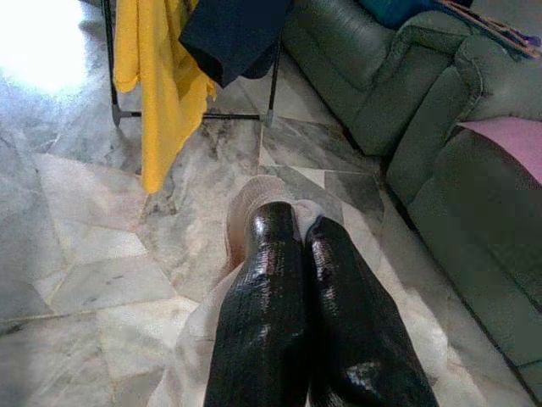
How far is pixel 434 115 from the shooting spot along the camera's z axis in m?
1.037

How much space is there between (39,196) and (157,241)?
31.6cm

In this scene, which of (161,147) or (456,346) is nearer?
(161,147)

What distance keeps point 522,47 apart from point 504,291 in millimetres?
629

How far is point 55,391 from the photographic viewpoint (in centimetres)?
61.5

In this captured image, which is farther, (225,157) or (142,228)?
(225,157)

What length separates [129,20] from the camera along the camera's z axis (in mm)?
461

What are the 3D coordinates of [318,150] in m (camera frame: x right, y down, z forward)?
(0.177, -0.206, 1.340)

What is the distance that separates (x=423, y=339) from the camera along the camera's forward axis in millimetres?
910

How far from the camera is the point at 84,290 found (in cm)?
74.1

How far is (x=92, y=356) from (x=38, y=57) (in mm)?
1093

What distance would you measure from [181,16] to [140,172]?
1.834ft

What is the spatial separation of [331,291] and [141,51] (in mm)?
535

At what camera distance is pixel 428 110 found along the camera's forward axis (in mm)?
1059

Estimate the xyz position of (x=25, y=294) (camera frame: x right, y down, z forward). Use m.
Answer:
(-0.513, 0.190, 0.702)

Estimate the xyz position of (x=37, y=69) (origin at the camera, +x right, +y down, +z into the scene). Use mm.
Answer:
(-806, -456, 1158)

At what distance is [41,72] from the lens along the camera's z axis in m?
1.153

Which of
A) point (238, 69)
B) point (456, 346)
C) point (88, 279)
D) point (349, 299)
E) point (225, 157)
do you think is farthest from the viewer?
point (225, 157)

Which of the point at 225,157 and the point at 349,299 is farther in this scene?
the point at 225,157

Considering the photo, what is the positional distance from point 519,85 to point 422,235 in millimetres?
500

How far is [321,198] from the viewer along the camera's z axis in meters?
1.160

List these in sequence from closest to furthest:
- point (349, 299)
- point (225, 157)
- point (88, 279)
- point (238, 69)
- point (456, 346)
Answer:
point (349, 299) → point (238, 69) → point (88, 279) → point (456, 346) → point (225, 157)

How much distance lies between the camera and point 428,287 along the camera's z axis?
1.040 metres
